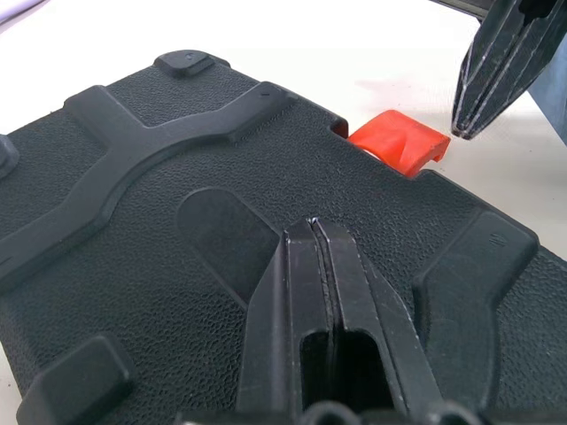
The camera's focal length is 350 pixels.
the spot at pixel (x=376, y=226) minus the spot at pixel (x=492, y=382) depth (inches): 1
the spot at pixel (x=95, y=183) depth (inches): 4
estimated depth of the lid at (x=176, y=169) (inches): 5
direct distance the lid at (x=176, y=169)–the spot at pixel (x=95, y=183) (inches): 1
